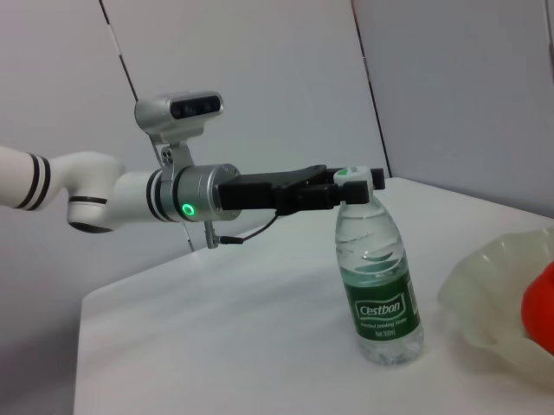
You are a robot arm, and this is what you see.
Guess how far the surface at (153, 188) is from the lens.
Somewhere near 526 mm.
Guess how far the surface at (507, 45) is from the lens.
Somewhere near 637 mm.
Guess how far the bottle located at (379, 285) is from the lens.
Somewhere near 442 mm.
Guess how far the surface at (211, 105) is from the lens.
Somewhere near 508 mm.
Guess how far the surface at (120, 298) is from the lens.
Somewhere near 802 mm.
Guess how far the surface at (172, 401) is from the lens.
Somewhere near 515 mm.
